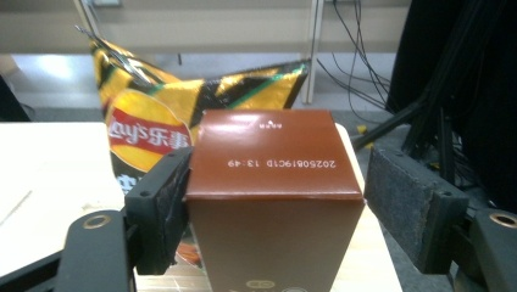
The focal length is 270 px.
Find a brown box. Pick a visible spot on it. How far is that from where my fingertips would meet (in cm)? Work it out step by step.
Where the fingertips would meet: at (279, 162), depth ≈ 11.2 cm
Brown box: at (274, 202), depth ≈ 7.7 cm
Forward = object depth - fingertip depth = 7.7 - 11.2 = -3.5 cm
Right of the fingertips ≈ -0.4 cm
Down from the fingertips ≈ 1.0 cm
Straight-line distance = √(forward² + right² + down²) = √((-3.5)² + (-0.4)² + 1.0²) = 3.7 cm
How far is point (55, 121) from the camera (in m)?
1.596
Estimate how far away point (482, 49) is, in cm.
92.3
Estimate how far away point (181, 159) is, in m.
0.081
